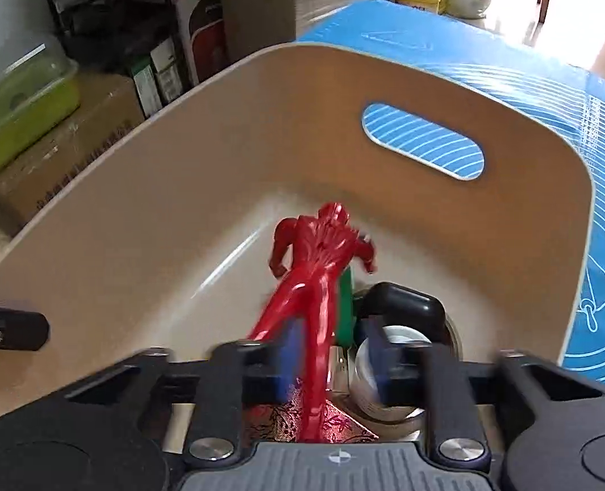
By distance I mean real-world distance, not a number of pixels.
Input: Say how far pixel (543, 101) is from pixel (388, 472). Reply in plain English.
Output: My estimate is 45.5 cm.
Input: Check whether the distance from the camera to pixel (188, 70) exceeds 300 cm. (yes/no)
Output: No
Input: Any idea how far pixel (82, 320) is from pixel (476, 429)? Reply in plain English.
Output: approx 20.6 cm
Input: Could you estimate how far pixel (241, 42) is from the camera? Reply in plain English.
Output: 101.8 cm or so.
Input: Camera-to-pixel (388, 472) range? Reply in plain English.
Output: Somewhere near 5.3 cm.
Input: What's the straight distance from pixel (188, 70) over to pixel (241, 42)? Reply in plain English.
Output: Roughly 16.2 cm.
Input: Pixel (309, 142): more than 18 cm from the lens or not? (yes/no)
Output: Yes
